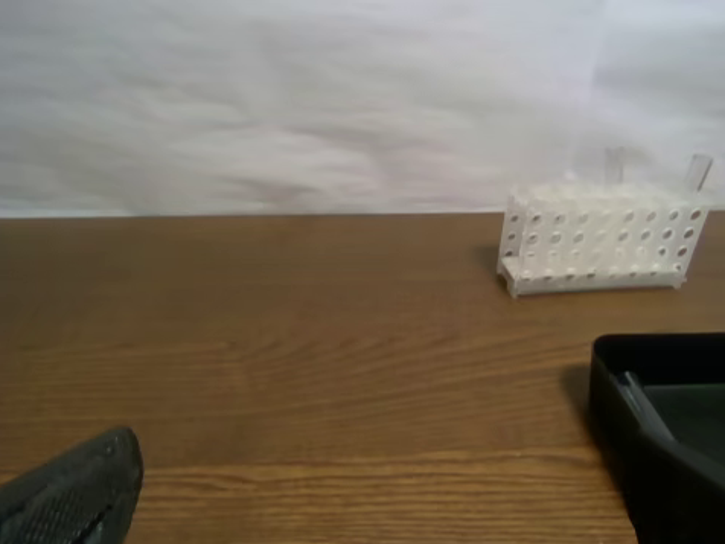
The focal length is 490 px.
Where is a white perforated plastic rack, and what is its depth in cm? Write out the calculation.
Position in the image: (596, 236)
Endpoints: (502, 232), (703, 221)
Span in pixels = √((703 - 502)² + (232 - 221)²) = 201 px
True span ≈ 18.0 cm
Distance = focal length × true span / span in pixels = 490 × 18.0 / 201 = 43.9 cm
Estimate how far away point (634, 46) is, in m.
0.552
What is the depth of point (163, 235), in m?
0.572
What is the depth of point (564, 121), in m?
0.591
